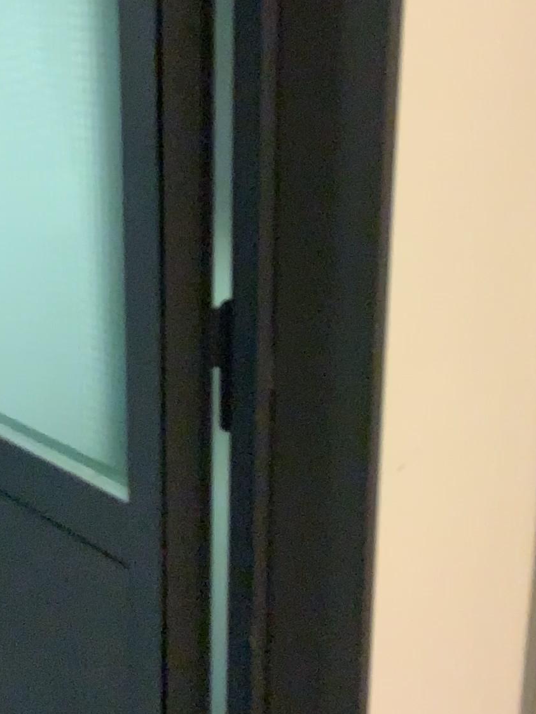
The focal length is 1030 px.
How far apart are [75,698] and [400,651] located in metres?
0.42

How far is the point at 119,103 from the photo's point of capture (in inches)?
40.9

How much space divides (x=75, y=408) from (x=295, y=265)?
388 millimetres

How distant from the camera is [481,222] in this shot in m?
1.28

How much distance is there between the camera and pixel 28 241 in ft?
4.02

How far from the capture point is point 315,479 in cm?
104

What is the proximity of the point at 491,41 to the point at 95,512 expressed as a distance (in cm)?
72

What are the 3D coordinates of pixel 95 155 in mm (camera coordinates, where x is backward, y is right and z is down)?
(-1099, -186, -217)

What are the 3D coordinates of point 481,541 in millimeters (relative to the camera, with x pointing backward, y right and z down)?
(-1538, 316, 272)

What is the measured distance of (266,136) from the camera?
37.8 inches

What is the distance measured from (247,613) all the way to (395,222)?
0.46m

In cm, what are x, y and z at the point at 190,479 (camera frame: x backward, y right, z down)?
(-115, -9, 14)

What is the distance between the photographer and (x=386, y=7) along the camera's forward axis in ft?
2.86

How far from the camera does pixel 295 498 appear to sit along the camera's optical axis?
3.48ft

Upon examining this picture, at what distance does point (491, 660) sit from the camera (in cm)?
169

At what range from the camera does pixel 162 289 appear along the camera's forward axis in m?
1.08
